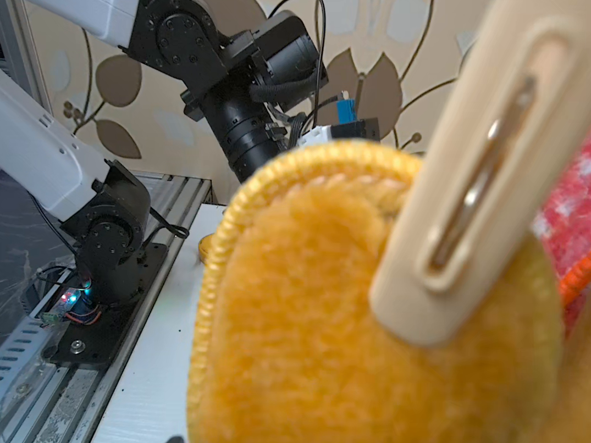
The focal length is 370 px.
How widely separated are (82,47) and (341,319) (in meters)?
0.73

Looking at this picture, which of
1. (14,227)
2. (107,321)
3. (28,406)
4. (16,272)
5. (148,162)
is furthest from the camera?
(148,162)

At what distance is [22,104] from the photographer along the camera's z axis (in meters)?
0.34

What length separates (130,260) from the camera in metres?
0.42

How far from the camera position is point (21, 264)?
0.49 m

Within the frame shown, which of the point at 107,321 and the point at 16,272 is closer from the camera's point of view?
the point at 107,321

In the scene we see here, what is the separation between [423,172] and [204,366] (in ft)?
0.17

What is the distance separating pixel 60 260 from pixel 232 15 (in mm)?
422

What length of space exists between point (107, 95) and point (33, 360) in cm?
45.3

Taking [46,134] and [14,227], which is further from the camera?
[14,227]

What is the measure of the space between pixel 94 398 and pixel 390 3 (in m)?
0.62

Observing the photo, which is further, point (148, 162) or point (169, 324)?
point (148, 162)

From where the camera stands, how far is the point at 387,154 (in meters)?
0.06

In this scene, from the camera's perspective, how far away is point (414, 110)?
64.9 cm

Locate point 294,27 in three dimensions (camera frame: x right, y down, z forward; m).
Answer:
(0.000, -0.158, 0.338)

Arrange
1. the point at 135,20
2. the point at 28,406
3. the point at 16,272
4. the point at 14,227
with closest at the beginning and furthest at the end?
the point at 135,20
the point at 28,406
the point at 16,272
the point at 14,227

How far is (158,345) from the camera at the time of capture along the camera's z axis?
41.4cm

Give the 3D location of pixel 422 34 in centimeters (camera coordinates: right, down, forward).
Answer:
(19.7, -26.8, 59.3)

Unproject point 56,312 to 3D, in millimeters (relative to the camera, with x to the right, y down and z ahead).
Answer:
(-270, 97, 412)

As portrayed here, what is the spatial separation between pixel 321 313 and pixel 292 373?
0.01 metres

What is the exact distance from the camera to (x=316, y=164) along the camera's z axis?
0.205ft

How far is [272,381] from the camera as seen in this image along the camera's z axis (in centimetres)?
6.5

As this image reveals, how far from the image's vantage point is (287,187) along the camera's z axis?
64mm
